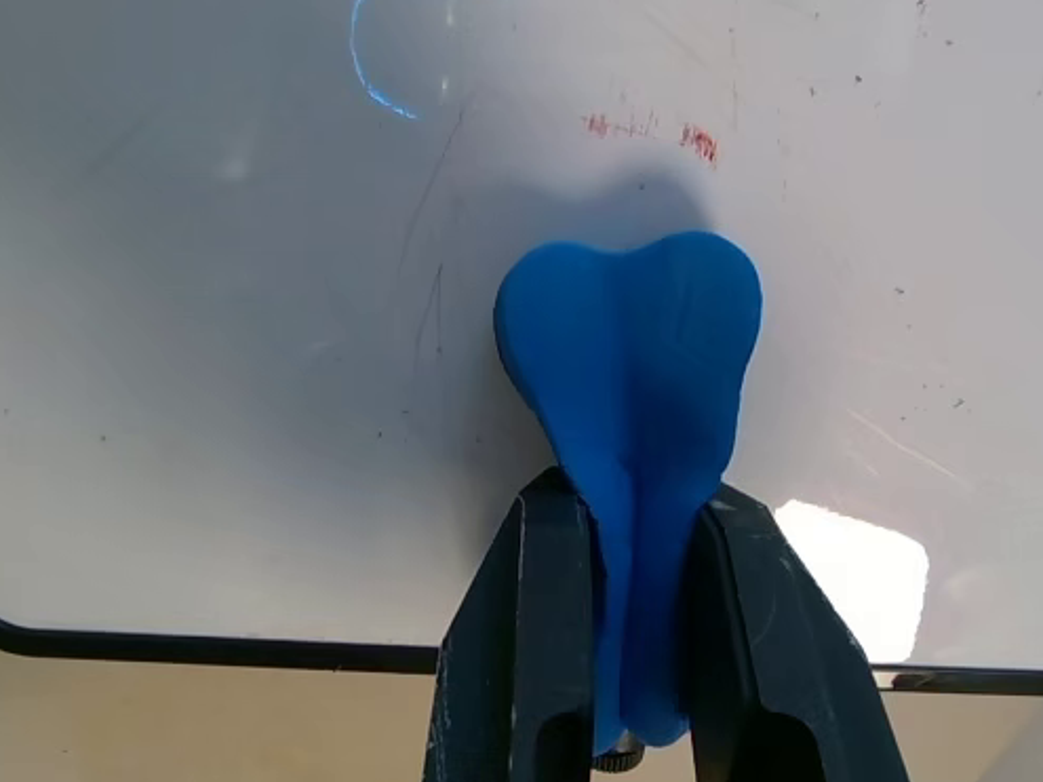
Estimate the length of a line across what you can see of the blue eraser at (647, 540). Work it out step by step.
Real size ≈ 6.8 cm
Opposite edges: (623, 253), (664, 742)
Apparent size = √((664 − 623)² + (742 − 253)²) = 491 px
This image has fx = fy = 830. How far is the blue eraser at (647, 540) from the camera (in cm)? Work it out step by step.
Distance from the camera = focal length × real size / apparent size = 830 × 6.8 / 491 = 11.5 cm
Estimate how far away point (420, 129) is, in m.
0.119
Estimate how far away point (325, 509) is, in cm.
14.0
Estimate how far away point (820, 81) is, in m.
0.121
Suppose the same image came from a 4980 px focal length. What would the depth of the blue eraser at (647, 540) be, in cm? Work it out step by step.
Distance from the camera = focal length × real size / apparent size = 4980 × 6.8 / 491 = 69.0 cm
